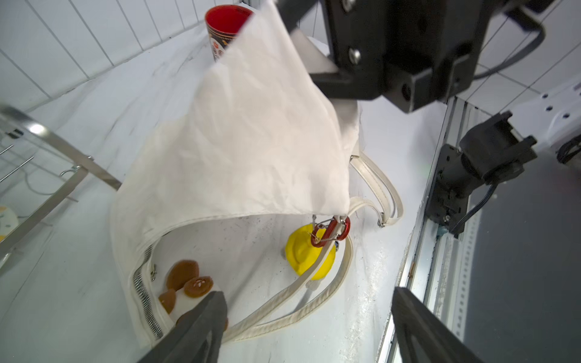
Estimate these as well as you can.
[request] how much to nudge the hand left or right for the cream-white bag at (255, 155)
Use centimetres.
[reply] 2.4 centimetres left.
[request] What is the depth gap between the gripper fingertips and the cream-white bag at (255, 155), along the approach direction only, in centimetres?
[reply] 3.9 centimetres.
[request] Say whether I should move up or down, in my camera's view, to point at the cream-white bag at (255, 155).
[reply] Up.
